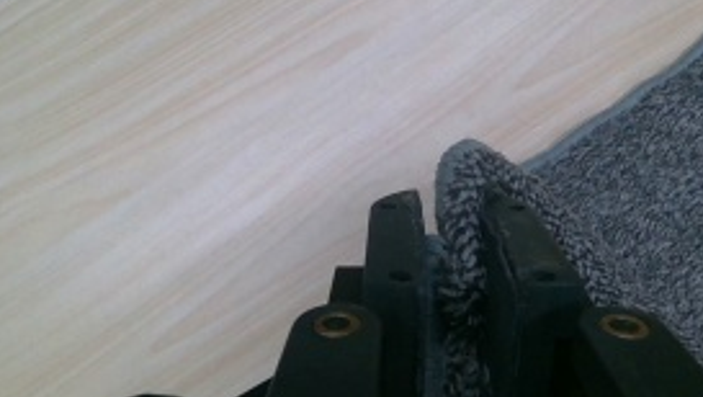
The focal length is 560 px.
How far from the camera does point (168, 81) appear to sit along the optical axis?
0.249 metres

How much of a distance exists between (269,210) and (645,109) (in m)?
0.154

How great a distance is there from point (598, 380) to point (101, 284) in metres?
0.215

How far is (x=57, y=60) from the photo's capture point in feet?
0.853

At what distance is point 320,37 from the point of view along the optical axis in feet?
0.791

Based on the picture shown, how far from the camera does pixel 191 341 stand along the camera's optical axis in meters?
0.224

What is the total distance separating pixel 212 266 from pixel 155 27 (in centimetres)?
11.0

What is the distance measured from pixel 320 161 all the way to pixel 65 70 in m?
0.124

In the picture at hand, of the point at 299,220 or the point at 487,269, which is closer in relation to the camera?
the point at 487,269

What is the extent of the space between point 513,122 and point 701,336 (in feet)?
0.346

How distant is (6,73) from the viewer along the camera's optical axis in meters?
0.263

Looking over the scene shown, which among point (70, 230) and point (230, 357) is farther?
point (70, 230)

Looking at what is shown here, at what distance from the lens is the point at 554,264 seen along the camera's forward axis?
0.083 metres

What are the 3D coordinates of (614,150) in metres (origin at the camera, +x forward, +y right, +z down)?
(0.210, 0.102, -0.019)

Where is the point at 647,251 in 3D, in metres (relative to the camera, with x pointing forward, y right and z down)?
(0.200, 0.111, 0.020)

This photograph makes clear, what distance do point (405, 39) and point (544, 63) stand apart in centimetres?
5.8

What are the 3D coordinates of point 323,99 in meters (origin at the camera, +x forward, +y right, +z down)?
(0.235, -0.011, -0.041)

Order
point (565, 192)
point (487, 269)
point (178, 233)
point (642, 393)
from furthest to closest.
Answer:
1. point (178, 233)
2. point (565, 192)
3. point (487, 269)
4. point (642, 393)

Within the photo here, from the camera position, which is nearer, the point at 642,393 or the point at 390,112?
the point at 642,393

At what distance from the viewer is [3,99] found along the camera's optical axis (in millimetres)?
261

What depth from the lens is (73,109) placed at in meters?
0.254

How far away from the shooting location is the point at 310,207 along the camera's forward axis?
22.7 cm

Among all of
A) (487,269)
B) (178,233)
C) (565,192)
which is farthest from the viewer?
(178,233)
